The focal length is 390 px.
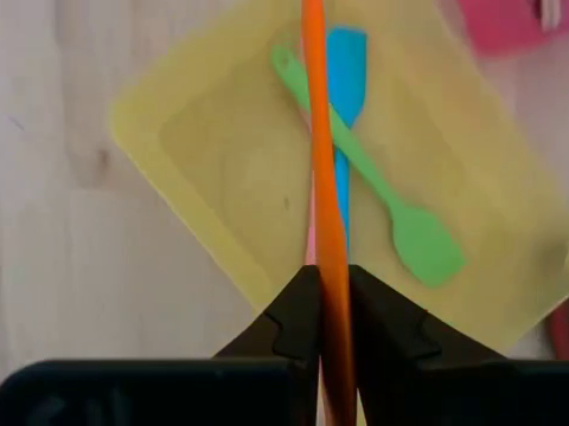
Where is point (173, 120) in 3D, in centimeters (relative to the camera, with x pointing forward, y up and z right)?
(27.5, 6.6, -7.9)

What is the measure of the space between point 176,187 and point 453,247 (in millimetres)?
212

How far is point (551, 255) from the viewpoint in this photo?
0.29 m

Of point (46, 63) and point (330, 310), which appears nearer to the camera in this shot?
point (330, 310)

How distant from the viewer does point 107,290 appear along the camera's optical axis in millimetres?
278

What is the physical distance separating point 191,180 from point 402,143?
0.520 ft

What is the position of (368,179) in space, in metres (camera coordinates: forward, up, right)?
(0.280, 0.025, 0.061)

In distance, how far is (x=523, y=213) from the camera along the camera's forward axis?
11.62 inches

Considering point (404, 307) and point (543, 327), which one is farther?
point (543, 327)

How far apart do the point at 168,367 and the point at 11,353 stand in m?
0.32

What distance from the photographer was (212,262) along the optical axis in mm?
282

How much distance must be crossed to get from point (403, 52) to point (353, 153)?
8.7 cm

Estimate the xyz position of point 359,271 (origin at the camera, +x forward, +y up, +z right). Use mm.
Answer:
(101, -16, 20)

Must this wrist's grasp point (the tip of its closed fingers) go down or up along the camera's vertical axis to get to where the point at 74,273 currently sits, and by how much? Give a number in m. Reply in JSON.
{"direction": "down", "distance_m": 0.024}

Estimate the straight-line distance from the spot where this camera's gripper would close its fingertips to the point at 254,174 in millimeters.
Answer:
181

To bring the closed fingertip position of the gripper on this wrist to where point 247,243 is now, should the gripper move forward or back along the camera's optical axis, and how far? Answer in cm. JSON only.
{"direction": "forward", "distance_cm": 17.3}

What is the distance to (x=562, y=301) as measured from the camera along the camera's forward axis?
26.6cm

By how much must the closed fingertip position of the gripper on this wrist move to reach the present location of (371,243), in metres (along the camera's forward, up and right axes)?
(0.180, -0.004, 0.053)

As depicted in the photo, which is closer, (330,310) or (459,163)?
(330,310)

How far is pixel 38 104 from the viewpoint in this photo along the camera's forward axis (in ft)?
0.88

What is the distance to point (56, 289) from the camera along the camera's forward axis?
0.28 metres

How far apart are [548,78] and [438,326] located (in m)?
0.31

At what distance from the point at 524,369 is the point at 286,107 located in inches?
10.37

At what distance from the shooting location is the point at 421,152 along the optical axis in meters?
0.29

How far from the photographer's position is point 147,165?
0.28 meters
